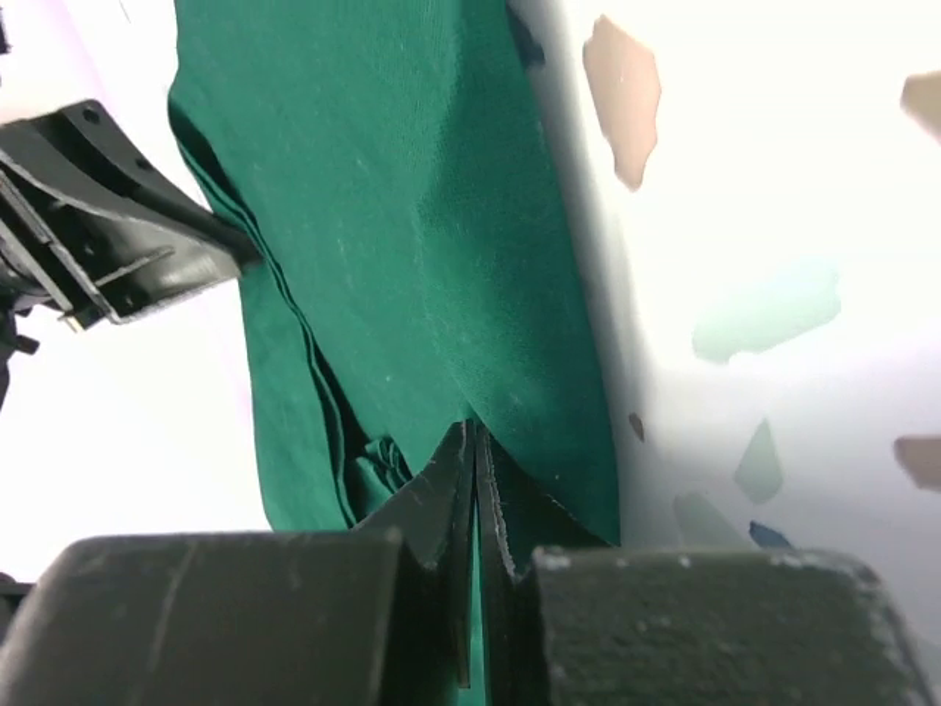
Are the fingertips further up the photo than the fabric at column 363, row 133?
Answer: No.
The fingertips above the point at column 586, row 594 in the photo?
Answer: Yes.
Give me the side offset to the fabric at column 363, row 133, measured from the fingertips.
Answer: 2.6 centimetres to the left or so.
